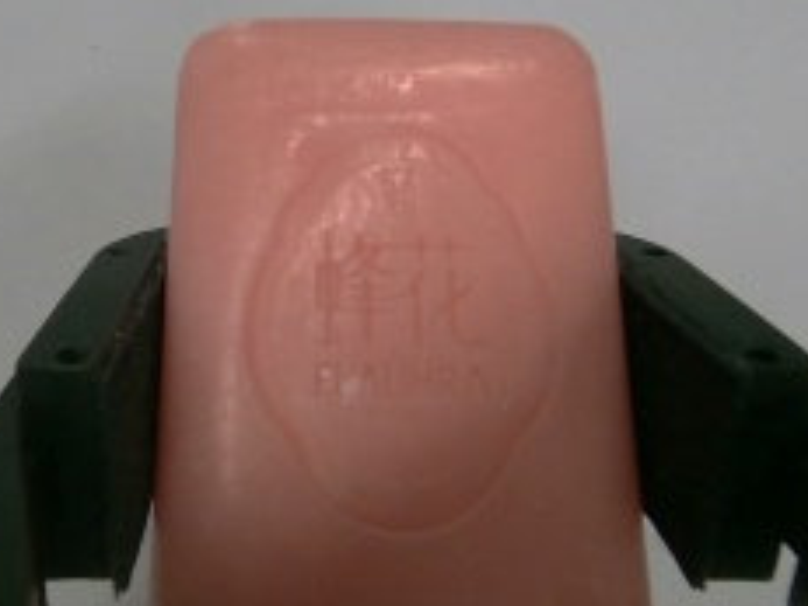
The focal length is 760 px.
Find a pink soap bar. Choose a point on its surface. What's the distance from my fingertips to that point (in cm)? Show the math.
Where the fingertips would meet: at (362, 292), depth ≈ 11.4 cm
Pink soap bar: at (397, 513), depth ≈ 7.6 cm
Forward = object depth − fingertip depth = 7.6 − 11.4 = -3.8 cm
Right of the fingertips ≈ 0.0 cm
Down from the fingertips ≈ 1.9 cm
Total distance = √(forward² + right² + down²) = √((-3.8)² + 0.0² + 1.9²) = 4.2 cm
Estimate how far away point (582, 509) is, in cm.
7.7
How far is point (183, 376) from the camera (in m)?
0.08
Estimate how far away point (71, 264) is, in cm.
15.1
